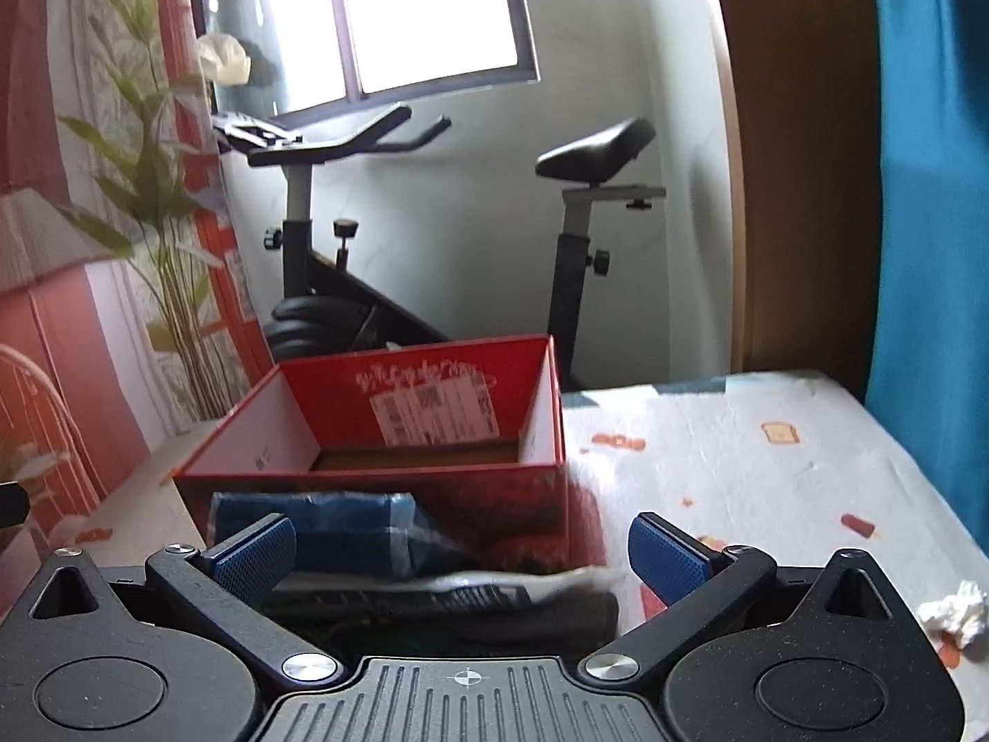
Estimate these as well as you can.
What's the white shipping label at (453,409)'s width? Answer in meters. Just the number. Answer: 0.071
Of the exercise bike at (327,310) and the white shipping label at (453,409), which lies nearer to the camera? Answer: white shipping label
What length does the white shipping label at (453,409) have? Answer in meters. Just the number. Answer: 0.126
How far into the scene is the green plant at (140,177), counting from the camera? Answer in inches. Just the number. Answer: 25.2
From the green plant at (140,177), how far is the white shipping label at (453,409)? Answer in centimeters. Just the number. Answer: 62.5
